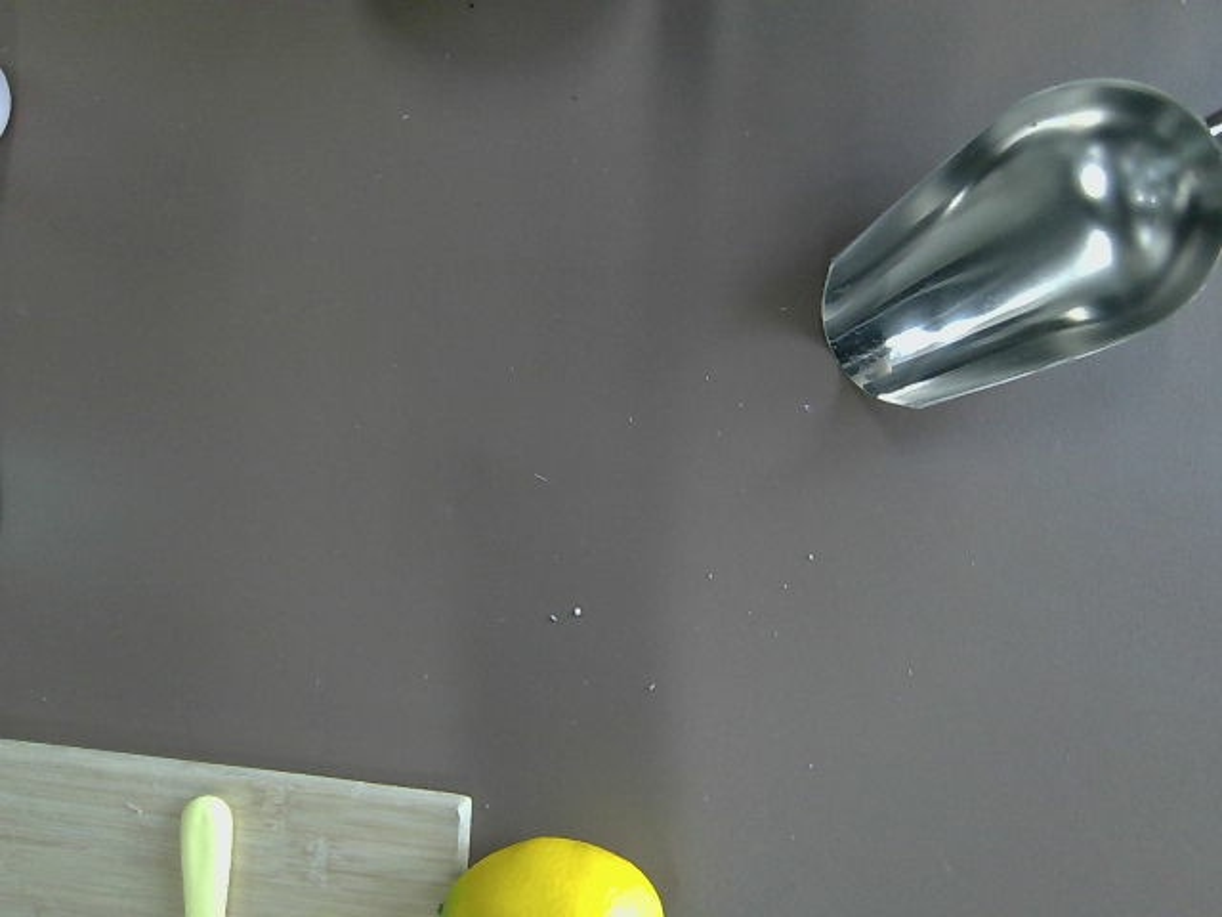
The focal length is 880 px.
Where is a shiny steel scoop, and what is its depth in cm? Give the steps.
Location: (1066, 230)
Edges: (989, 129), (1066, 359)
Span in the image = sqrt((1066 - 989)^2 + (359 - 129)^2) = 243 px
True span: about 9.3 cm
Distance = focal length * true span / span in the image = 880 * 9.3 / 243 = 33.7 cm
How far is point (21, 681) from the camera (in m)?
0.417
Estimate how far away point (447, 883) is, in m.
0.379
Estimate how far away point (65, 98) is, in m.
0.424
